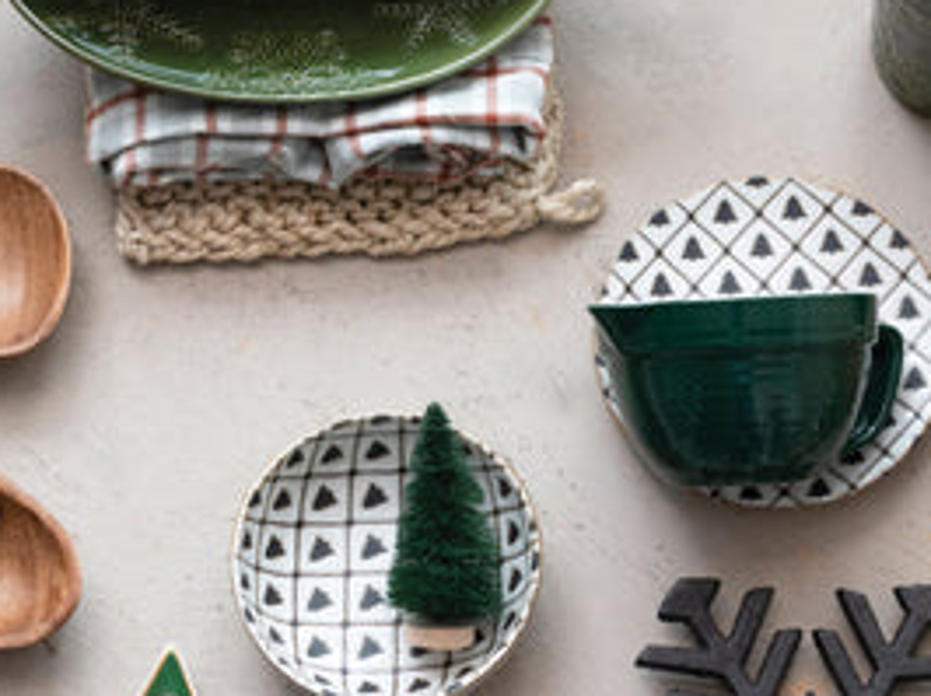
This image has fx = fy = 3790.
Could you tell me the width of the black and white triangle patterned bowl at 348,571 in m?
Roughly 0.14m.

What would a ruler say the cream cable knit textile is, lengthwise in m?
0.23m.

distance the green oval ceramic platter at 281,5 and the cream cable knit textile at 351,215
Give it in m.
My estimate is 0.11m.

